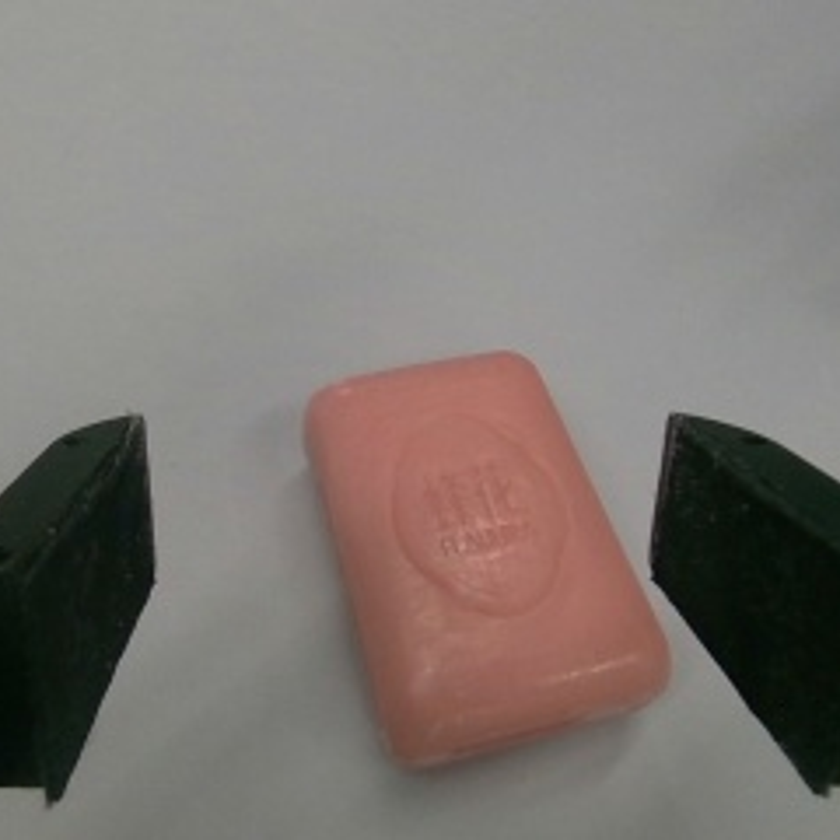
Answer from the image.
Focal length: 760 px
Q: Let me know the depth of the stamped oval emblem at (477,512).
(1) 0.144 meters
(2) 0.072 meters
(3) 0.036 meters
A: (1) 0.144 meters
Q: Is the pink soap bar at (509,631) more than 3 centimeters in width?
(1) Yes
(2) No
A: (1) Yes
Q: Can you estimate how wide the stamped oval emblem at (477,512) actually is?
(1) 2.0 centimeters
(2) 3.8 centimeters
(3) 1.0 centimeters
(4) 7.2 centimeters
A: (2) 3.8 centimeters
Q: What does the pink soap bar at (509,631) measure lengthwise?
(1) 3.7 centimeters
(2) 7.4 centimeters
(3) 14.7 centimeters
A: (2) 7.4 centimeters
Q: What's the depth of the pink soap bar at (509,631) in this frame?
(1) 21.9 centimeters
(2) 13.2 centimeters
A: (2) 13.2 centimeters
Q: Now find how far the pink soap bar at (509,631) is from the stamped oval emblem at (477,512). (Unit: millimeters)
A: 23 millimeters.
